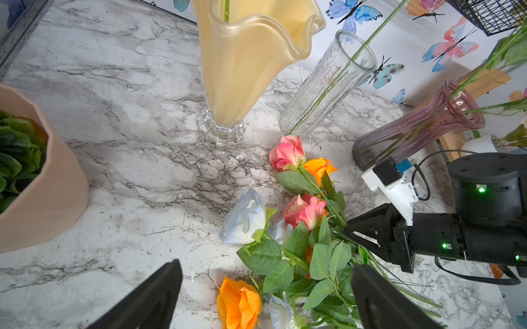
Seen from the camera, does reaching the orange rose @ (x=238, y=300) from its left put the hand between the purple vase and the orange rose @ (x=238, y=300)?
Answer:
no
If grasping right here misses the purple vase, was the gripper too far to the right or left in the camera view?
Answer:
left
If only the left half of the picture were kept, would the part of the tan pot @ (x=48, y=207) be cropped out?
Answer:
no
